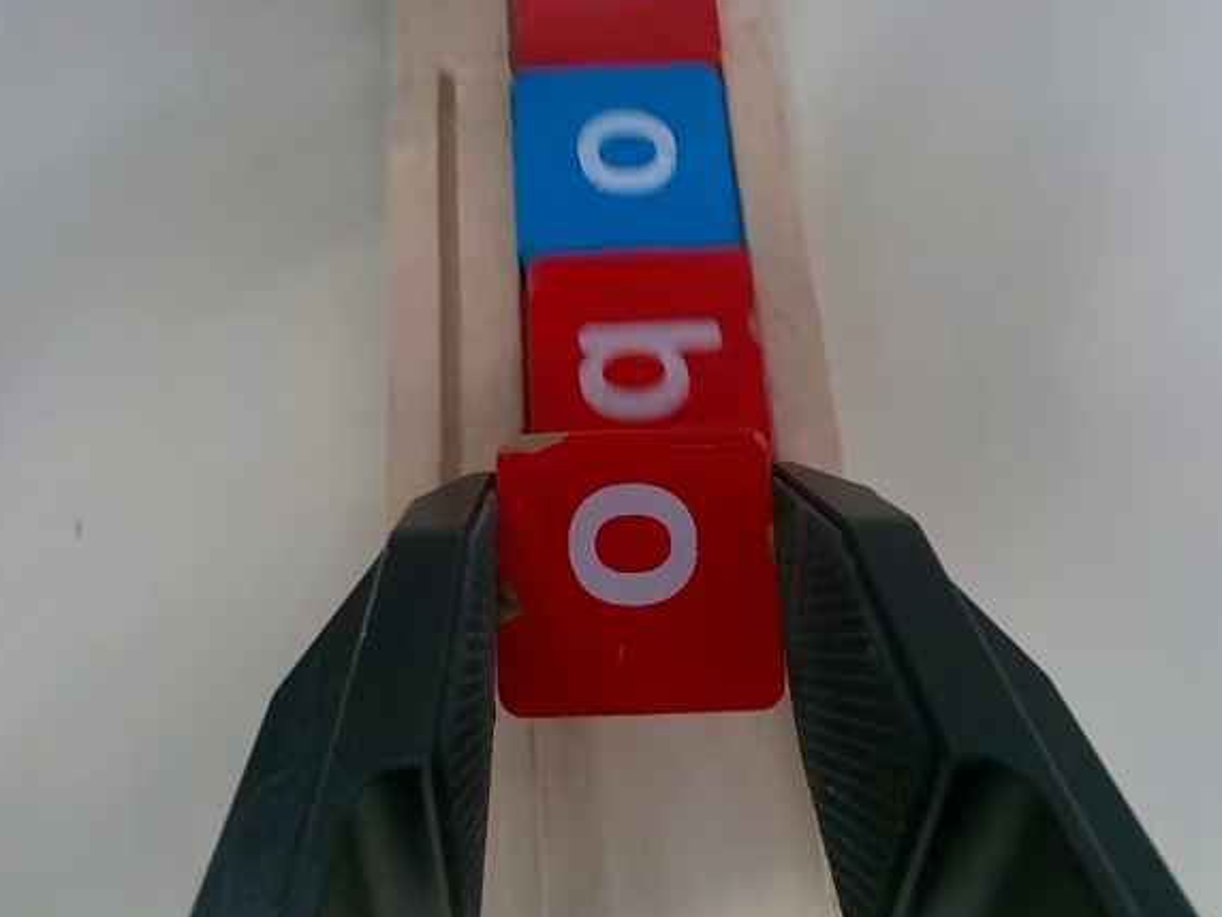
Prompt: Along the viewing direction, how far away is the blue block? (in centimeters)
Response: Maybe 11.6 centimeters.

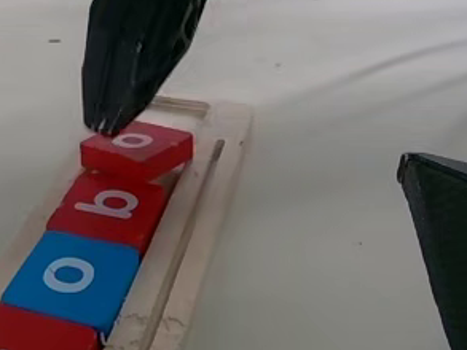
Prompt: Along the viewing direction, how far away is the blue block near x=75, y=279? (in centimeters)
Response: Maybe 18.7 centimeters.

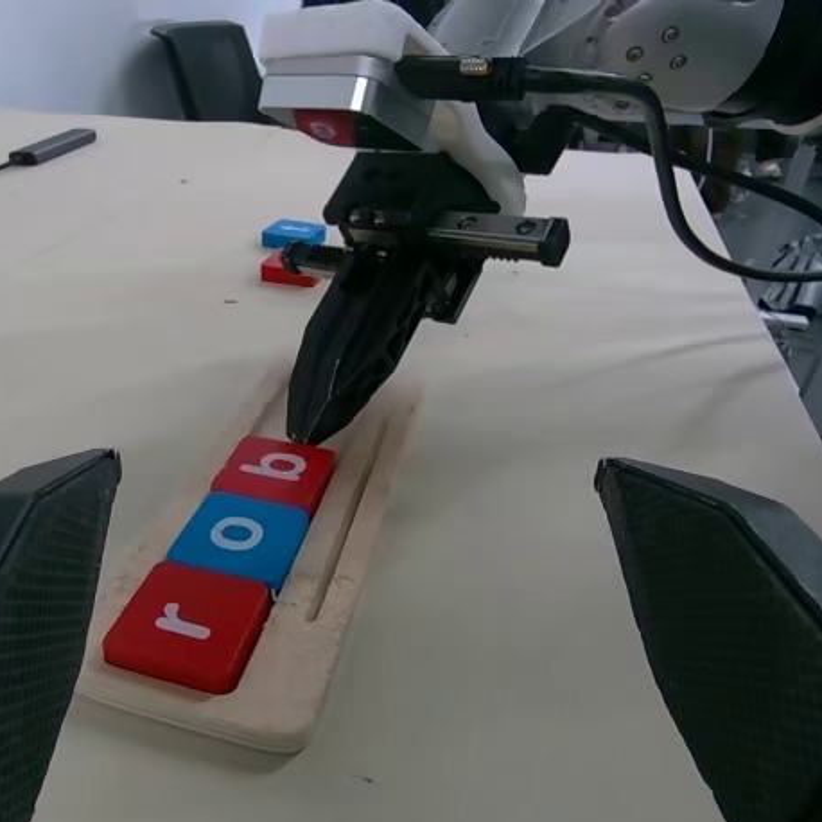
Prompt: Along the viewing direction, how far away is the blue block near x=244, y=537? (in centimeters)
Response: Maybe 20.3 centimeters.

